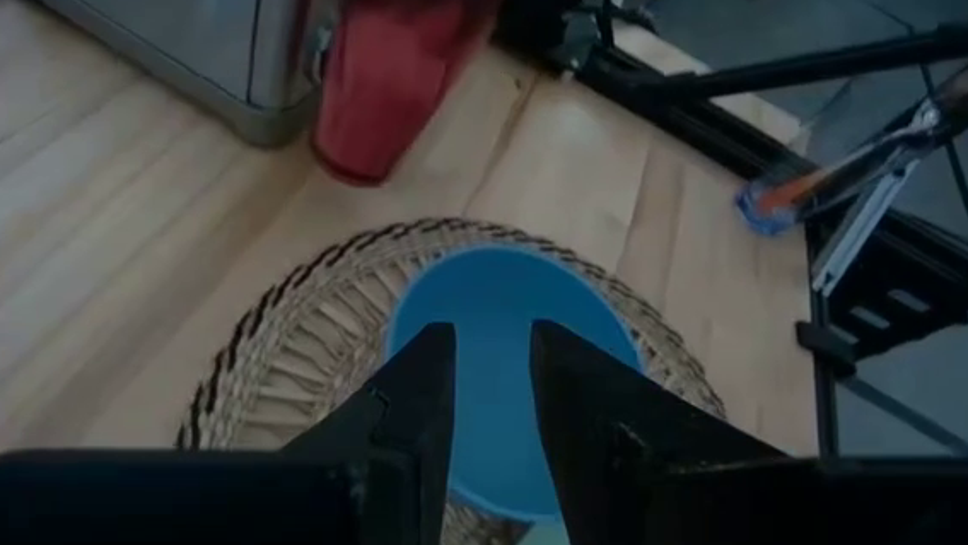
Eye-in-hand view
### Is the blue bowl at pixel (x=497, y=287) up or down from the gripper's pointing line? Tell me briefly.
The gripper should go down.

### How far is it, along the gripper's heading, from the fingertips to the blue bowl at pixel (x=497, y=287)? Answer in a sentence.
Along the gripper's pointing direction, the blue bowl at pixel (x=497, y=287) lies ahead of the fingertips by 22.9 cm.

